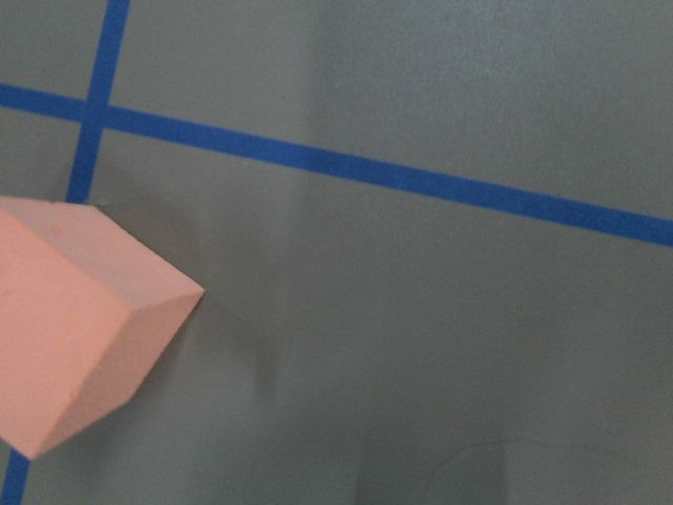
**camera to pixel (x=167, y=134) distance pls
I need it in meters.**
It's 0.204 meters away.

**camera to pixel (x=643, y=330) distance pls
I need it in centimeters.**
18.8 centimeters, roughly.

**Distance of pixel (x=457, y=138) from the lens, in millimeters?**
It's 193 millimeters away.

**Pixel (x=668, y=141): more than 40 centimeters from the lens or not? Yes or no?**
No.

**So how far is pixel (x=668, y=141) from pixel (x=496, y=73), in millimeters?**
That's roughly 70 millimeters.

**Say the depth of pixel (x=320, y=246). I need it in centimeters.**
It's 20.0 centimeters away.

